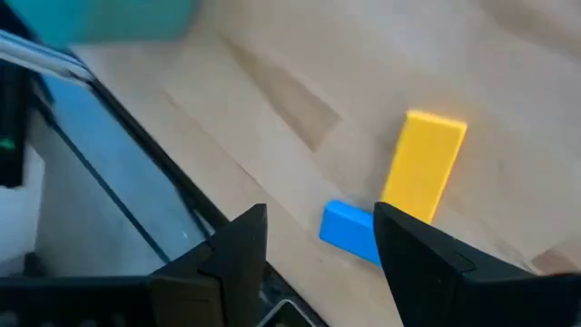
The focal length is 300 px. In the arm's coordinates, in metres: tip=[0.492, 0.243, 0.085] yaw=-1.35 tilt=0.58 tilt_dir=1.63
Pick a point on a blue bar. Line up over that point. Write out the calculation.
Blue bar: pixel (349, 230)
Spot straight below the gripper: (387, 166)
Offset right in the image ≈ -0.015 m
Offset up in the image ≈ -0.040 m
Image right, in the arm's axes = (cos(yaw), sin(yaw)) = (cos(-1.35), sin(-1.35)) = (0.219, -0.976)
Image up, in the arm's axes = (-sin(yaw), cos(yaw)) = (0.976, 0.219)
Move = offset right × image right + offset up × image up = -0.015 × (0.219, -0.976) + (-0.040) × (0.976, 0.219) = (-0.042, 0.006) m
Target = tip + move = (0.492, 0.243) + (-0.042, 0.006) = (0.450, 0.249) m
Length of the move = √((-0.042)² + 0.006²) = 0.042 m
Lined up before the move (within 0.02 m)? 0.042 ≥ 0.02, so no
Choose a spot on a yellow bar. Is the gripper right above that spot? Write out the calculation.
Yellow bar: pixel (424, 163)
Spot straight below the gripper: (387, 166)
Offset right in the image ≈ 0.021 m
Offset up in the image ≈ 0.008 m
Image right, in the arm's axes = (cos(yaw), sin(yaw)) = (cos(-1.35), sin(-1.35)) = (0.219, -0.976)
Image up, in the arm's axes = (-sin(yaw), cos(yaw)) = (0.976, 0.219)
Move = offset right × image right + offset up × image up = 0.021 × (0.219, -0.976) + 0.008 × (0.976, 0.219) = (0.012, -0.019) m
Target = tip + move = (0.492, 0.243) + (0.012, -0.019) = (0.504, 0.224) m
Length of the move = √(0.012² + (-0.019)²) = 0.022 m
Lined up (within 0.02 m)? 0.022 ≥ 0.02, so no
